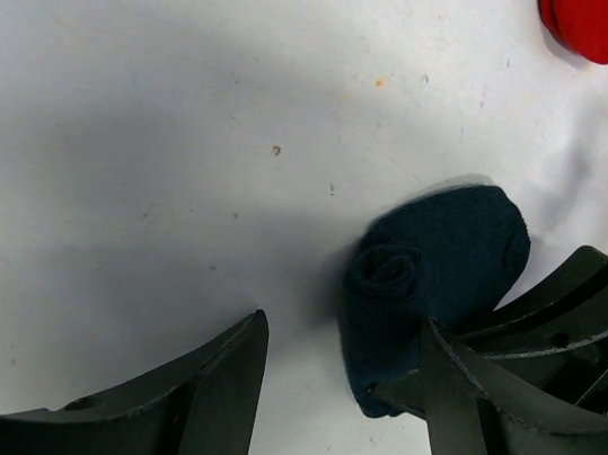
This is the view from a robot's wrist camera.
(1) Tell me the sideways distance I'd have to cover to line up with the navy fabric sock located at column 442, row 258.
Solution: Right by 4.1 cm
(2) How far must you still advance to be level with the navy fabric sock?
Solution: 4.4 cm
